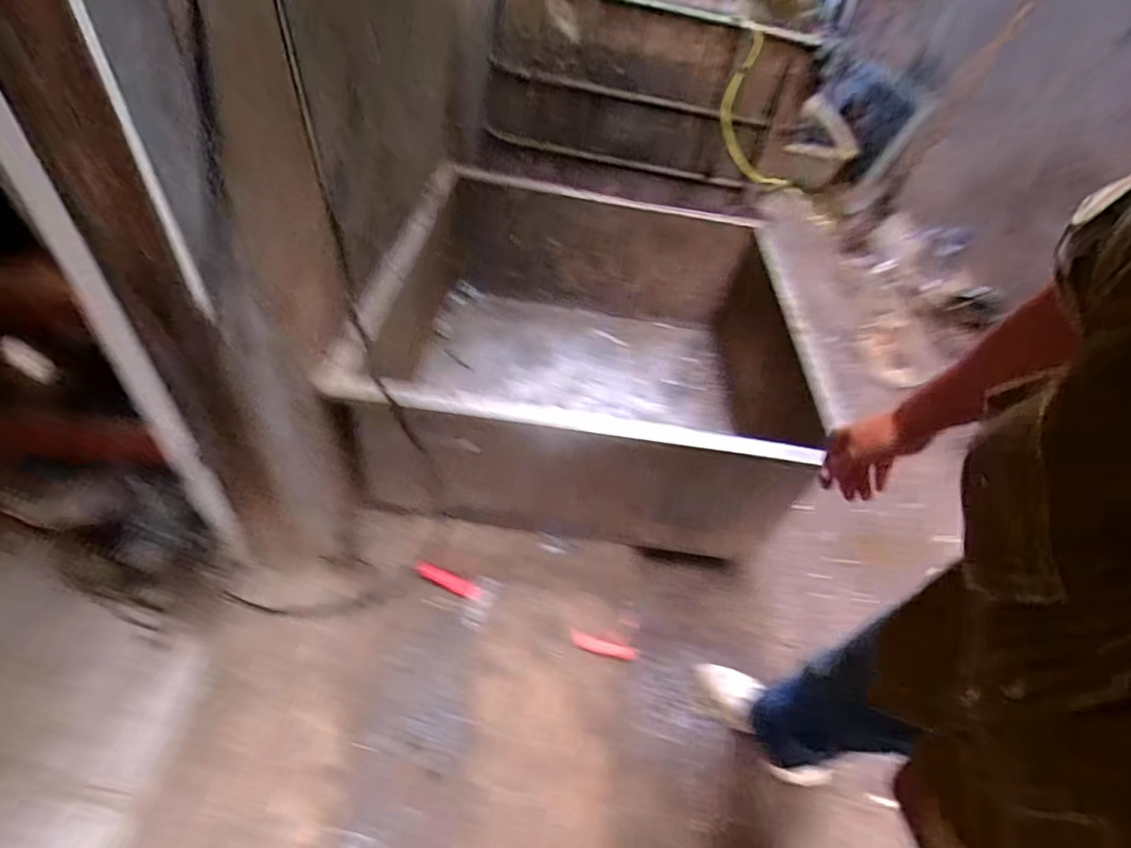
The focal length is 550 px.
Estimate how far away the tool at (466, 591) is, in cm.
120.0
